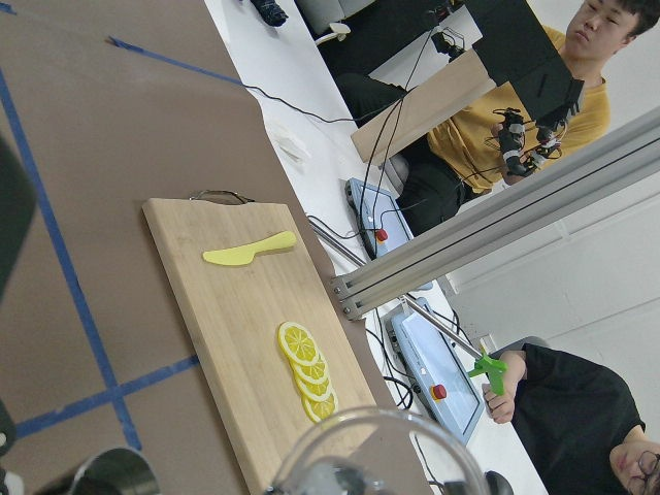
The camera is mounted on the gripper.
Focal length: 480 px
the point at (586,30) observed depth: 133.2 cm.
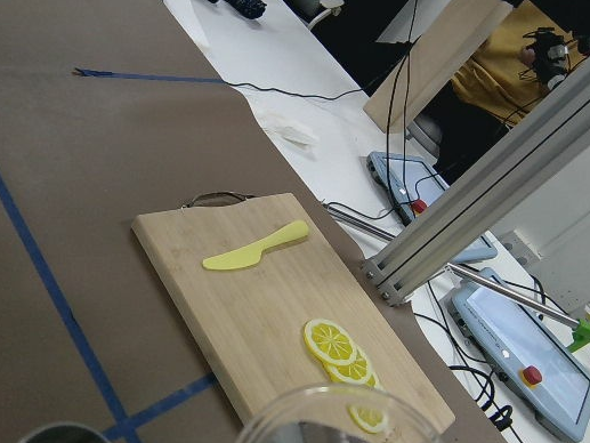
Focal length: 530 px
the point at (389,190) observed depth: 107.6 cm.
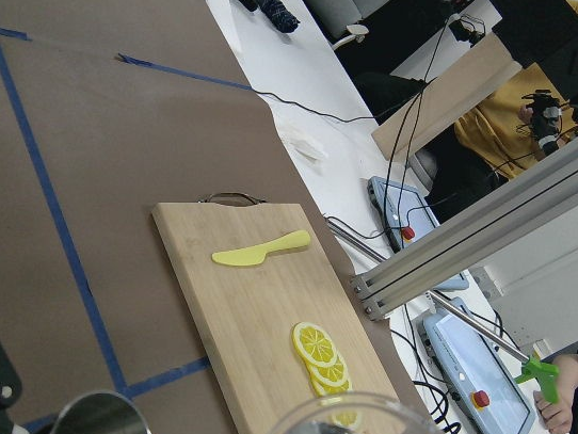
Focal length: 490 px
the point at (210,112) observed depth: 71.1 cm.
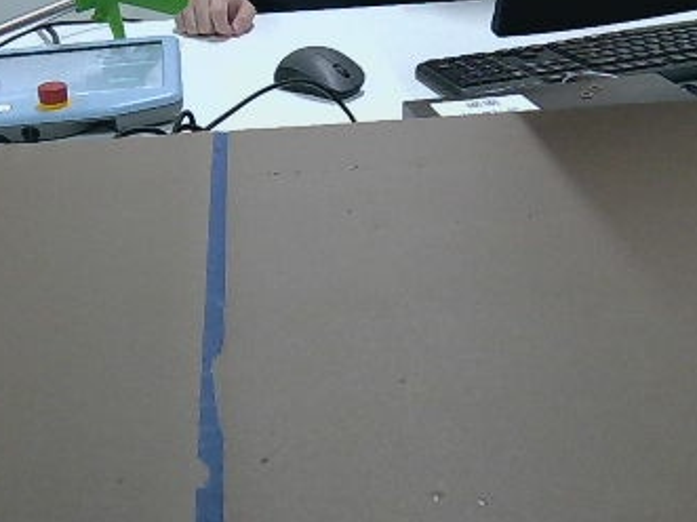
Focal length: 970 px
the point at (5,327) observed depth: 45.7 cm.
